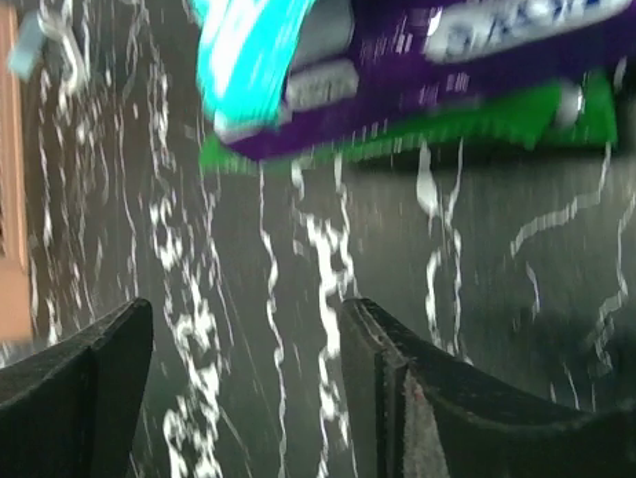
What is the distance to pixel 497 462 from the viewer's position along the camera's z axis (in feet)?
0.181

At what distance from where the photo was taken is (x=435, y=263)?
209 millimetres

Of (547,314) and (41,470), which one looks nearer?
(41,470)

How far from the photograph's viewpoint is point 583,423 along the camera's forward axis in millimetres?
46

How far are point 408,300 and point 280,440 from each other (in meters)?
0.104

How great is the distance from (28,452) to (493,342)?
16.3 centimetres

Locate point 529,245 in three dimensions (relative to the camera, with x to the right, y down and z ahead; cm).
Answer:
(7.0, 0.2, 18.6)

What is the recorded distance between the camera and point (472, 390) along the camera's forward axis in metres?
0.083

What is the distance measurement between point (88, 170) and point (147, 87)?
9.7cm

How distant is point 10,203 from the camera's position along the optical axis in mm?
479

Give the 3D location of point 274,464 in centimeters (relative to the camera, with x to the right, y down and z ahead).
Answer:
(-2.2, 11.3, 26.8)

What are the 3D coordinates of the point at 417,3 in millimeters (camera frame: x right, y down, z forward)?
(24, -57, 133)

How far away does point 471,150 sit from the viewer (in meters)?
0.199

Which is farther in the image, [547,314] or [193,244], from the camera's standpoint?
[193,244]

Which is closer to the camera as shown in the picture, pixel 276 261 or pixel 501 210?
pixel 501 210

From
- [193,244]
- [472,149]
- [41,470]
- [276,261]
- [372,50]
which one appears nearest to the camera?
[41,470]

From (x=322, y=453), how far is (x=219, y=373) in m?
0.079

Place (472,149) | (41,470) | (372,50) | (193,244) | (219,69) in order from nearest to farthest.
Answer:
(41,470)
(219,69)
(372,50)
(472,149)
(193,244)

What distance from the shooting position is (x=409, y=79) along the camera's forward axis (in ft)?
0.466

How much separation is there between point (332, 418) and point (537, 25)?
0.180 metres

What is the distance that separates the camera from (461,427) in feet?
0.208

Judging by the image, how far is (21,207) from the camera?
48.6cm

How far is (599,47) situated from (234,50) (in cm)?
8.2
